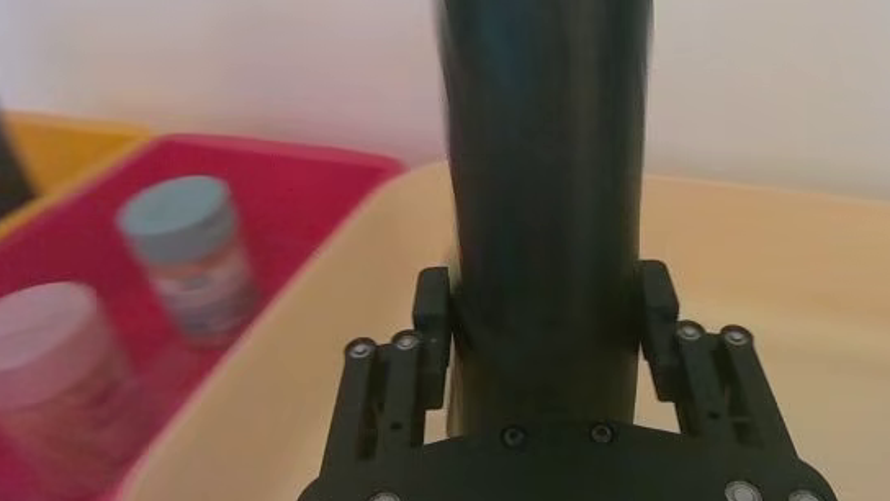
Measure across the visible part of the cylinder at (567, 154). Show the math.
Physical size ≈ 4.1 cm
Opposite edges: (450, 158), (640, 152)
Size in the image = √((640 − 450)² + (158 − 152)²) = 190 px
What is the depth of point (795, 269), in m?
0.328
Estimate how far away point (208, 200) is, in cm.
31.4
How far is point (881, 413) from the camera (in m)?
0.292
